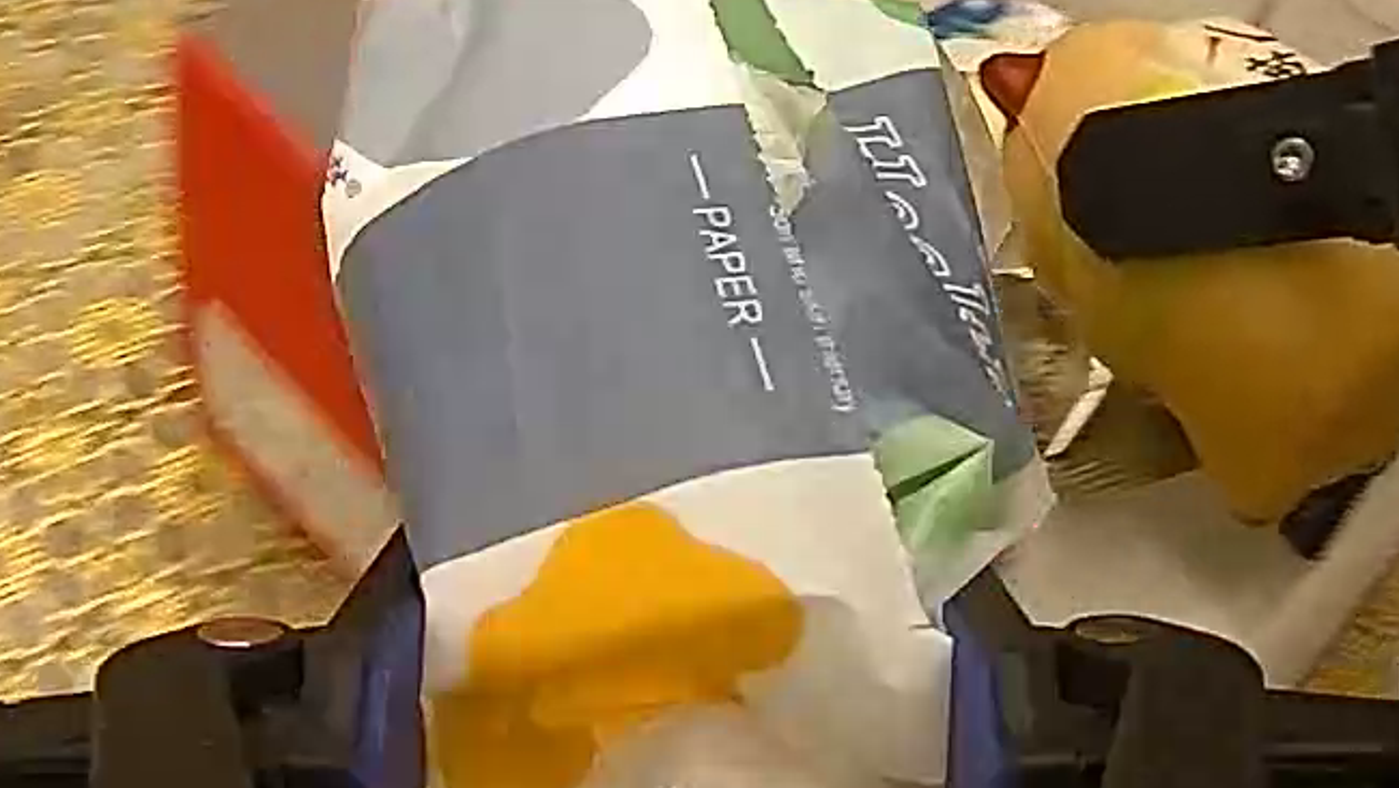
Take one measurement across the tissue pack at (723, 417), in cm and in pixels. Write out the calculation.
True size ≈ 5.2 cm
Edges: (389, 474), (1009, 370)
Size in pixels = sqrt((1009 - 389)^2 + (474 - 370)^2) = 629 px
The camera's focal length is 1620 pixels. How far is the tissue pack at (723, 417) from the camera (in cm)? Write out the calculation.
Depth = focal length * true size / size in pixels = 1620 * 5.2 / 629 = 13.4 cm
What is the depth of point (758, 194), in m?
0.13
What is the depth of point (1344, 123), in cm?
13.3
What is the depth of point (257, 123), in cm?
26.3
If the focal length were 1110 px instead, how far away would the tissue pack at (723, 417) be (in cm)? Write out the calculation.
Depth = focal length * true size / size in pixels = 1110 * 5.2 / 629 = 9.2 cm
